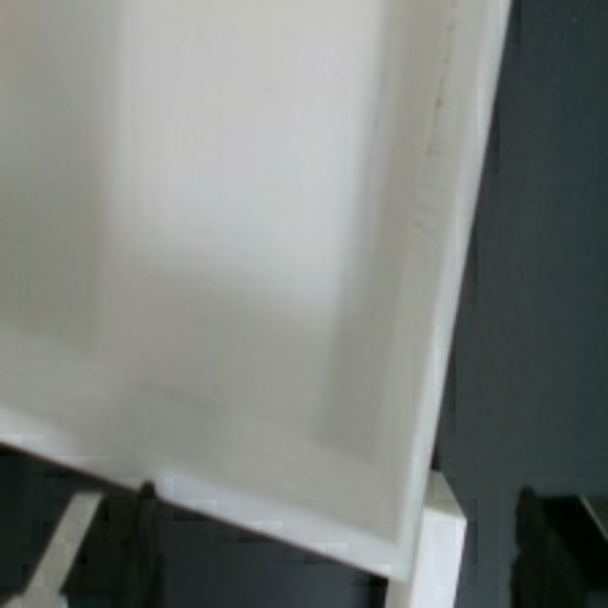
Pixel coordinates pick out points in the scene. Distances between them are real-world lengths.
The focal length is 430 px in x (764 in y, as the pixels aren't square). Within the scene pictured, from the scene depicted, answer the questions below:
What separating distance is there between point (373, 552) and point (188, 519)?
14.5cm

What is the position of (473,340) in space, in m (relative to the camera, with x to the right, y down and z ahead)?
(0.084, 0.012, 0.217)

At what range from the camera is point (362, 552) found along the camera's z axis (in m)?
0.096

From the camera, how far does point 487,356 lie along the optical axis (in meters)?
0.219

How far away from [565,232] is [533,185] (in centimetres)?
2.2

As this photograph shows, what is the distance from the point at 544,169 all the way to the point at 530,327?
0.044 meters

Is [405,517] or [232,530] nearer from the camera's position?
[405,517]

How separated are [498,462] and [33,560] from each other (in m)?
0.237

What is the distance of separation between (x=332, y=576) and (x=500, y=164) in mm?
144

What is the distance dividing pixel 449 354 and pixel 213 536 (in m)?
0.131

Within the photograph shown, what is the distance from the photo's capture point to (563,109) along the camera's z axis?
20.8 cm

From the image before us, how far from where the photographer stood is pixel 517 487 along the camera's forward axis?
227mm

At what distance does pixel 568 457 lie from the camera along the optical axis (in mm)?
227

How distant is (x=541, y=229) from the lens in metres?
0.214

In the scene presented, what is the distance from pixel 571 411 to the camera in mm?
224

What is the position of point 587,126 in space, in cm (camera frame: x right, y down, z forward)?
(13.7, -4.8, 21.0)

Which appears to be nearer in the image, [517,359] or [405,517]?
[405,517]

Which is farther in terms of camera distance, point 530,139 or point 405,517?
point 530,139

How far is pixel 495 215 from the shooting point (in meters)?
0.211

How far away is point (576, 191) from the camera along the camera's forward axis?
213 mm

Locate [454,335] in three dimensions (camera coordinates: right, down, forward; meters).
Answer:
(0.074, 0.010, 0.216)
